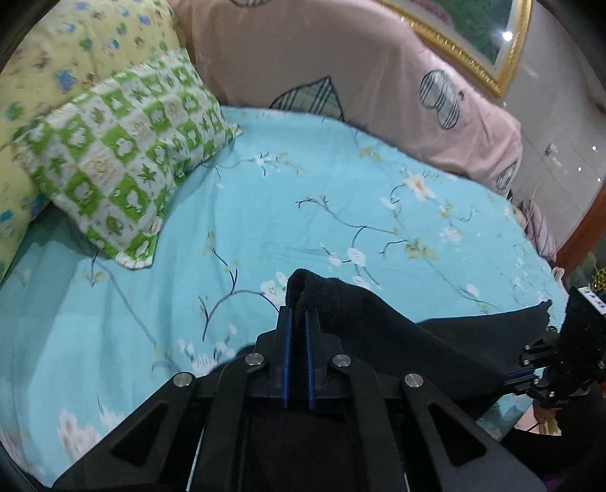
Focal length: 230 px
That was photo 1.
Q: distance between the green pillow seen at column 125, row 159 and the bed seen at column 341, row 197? 12.7 inches.
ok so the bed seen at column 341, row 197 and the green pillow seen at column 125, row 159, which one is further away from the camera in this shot The bed.
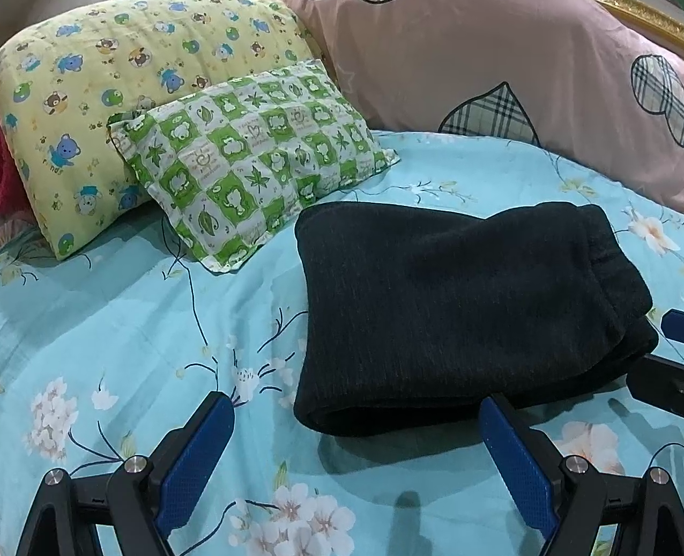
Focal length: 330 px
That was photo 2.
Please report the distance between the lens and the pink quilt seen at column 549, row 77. 15.2 inches.
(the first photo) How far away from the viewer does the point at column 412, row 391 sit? 2.5 inches.
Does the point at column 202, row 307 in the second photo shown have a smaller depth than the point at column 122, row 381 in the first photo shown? No.
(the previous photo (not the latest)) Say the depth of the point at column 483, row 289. 13.7 inches.
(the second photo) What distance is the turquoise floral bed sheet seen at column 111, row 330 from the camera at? 8.8 inches.
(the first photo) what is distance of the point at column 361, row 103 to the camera 18.0 inches.
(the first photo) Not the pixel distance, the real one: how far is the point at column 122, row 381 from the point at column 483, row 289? 21.8 inches.
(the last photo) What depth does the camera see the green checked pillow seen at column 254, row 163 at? 12.9 inches.
